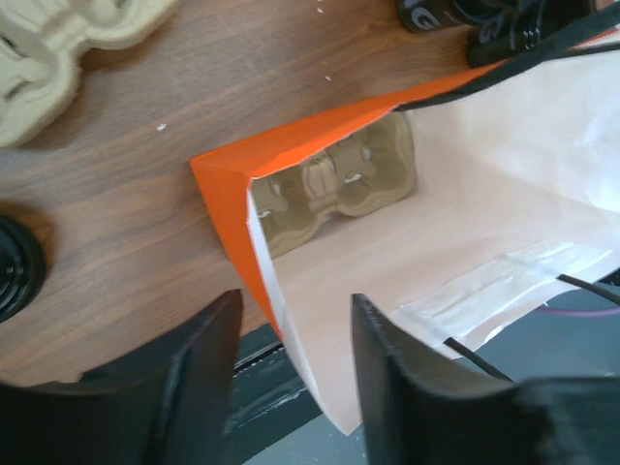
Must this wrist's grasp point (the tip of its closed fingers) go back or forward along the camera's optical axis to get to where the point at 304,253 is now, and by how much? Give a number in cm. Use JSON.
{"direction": "forward", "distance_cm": 24.1}

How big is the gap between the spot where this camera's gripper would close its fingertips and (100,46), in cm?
24.8

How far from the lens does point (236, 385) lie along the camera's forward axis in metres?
0.42

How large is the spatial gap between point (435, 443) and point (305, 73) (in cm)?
38.2

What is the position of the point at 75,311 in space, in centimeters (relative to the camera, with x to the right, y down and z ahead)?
(-22.1, 6.9, 34.3)

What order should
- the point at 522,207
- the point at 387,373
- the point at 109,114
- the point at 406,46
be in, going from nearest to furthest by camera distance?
the point at 387,373, the point at 522,207, the point at 109,114, the point at 406,46

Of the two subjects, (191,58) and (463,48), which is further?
(463,48)

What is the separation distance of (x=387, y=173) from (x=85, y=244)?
1.022 feet

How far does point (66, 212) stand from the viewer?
0.33m

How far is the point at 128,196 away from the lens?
1.120 ft

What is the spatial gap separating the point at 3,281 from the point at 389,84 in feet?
1.31

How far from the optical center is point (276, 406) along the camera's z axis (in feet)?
1.45

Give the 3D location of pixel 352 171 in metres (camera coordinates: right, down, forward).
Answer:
(0.040, -0.071, 0.420)

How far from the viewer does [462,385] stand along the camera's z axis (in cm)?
3.9

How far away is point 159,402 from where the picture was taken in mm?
66

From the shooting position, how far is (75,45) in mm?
251

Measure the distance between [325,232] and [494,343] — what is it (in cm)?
34.8

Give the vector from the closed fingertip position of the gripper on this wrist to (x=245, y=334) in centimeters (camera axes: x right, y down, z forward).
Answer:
(-7.0, 8.5, 26.7)

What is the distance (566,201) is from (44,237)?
1.312 feet

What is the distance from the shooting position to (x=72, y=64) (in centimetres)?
25.2

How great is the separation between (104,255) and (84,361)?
106 millimetres

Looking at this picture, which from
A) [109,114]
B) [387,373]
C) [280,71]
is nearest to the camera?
[387,373]

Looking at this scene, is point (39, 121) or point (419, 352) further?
point (39, 121)

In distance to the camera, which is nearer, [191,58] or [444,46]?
[191,58]

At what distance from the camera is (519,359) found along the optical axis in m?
0.60

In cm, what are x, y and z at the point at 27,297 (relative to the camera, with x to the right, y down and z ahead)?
(-22.3, 4.8, 28.8)

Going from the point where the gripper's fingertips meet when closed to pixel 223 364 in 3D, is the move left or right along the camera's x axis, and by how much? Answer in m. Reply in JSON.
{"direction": "left", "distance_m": 0.020}
